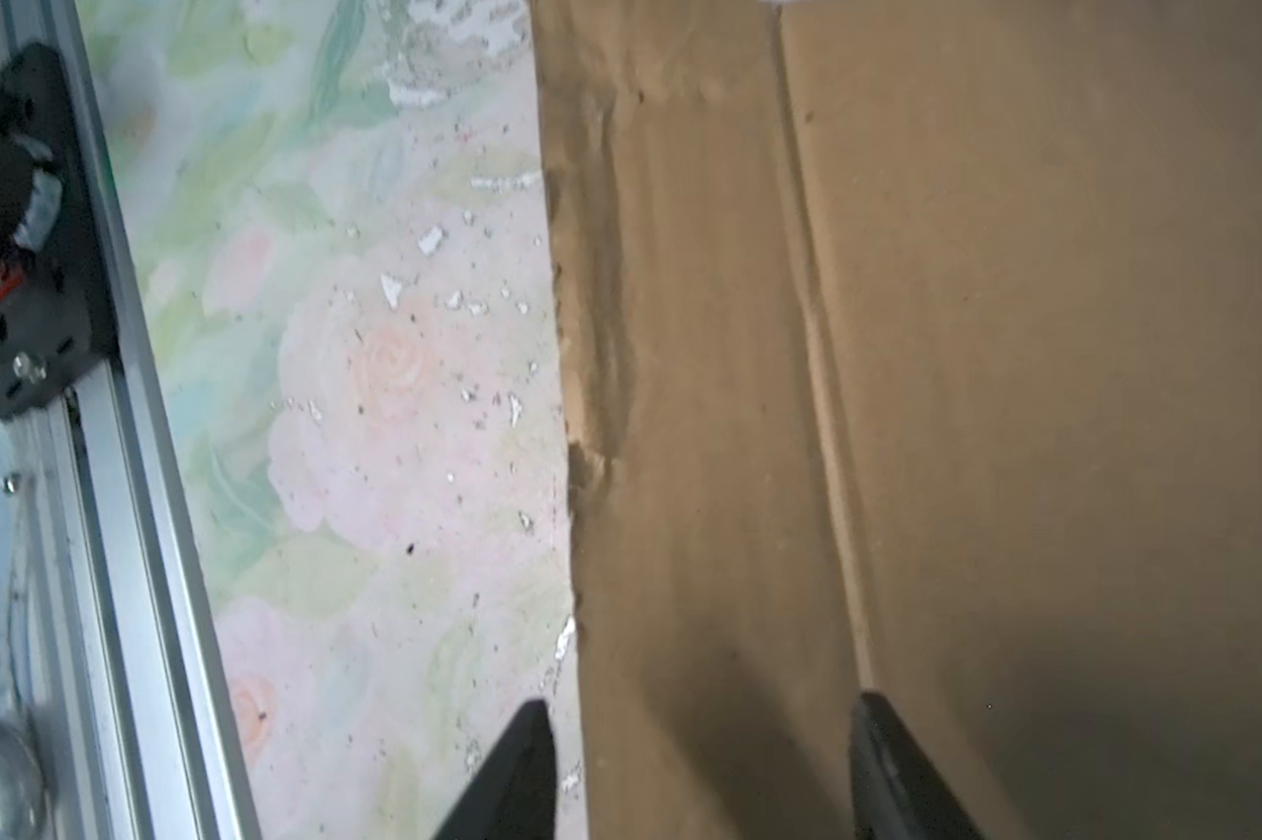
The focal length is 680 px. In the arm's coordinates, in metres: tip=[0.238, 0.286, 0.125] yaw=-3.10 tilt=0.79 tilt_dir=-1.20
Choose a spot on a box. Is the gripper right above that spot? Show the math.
Box: pixel (1103, 292)
Where the gripper would land: (733, 696)
Offset right in the image ≈ 0.070 m
Offset up in the image ≈ 0.065 m
Image right, in the arm's axes = (cos(yaw), sin(yaw)) = (cos(-3.10), sin(-3.10)) = (-0.999, -0.042)
Image up, in the arm's axes = (-sin(yaw), cos(yaw)) = (0.042, -0.999)
Move = offset right * image right + offset up * image up = 0.070 * (-0.999, -0.042) + 0.065 * (0.042, -0.999) = (-0.067, -0.068) m
New position = tip + move = (0.238, 0.286) + (-0.067, -0.068) = (0.171, 0.218) m
Length of the move = sqrt((-0.067)^2 + (-0.068)^2) = 0.095 m
Lined up (within 0.02 m)? 0.095 >= 0.02, so no
